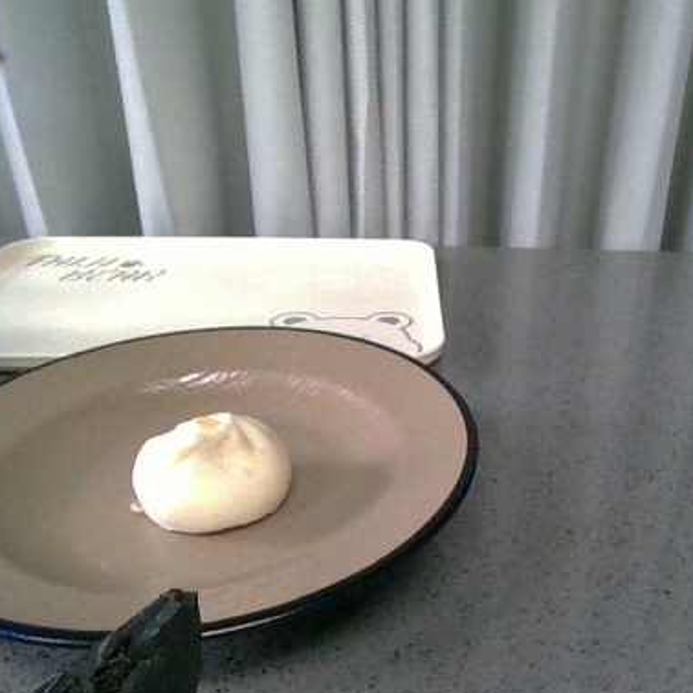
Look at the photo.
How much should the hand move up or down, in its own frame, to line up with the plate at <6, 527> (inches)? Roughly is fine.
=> 4 inches down
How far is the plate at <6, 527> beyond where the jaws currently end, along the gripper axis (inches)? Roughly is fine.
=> 6 inches
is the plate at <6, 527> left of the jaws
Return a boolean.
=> true
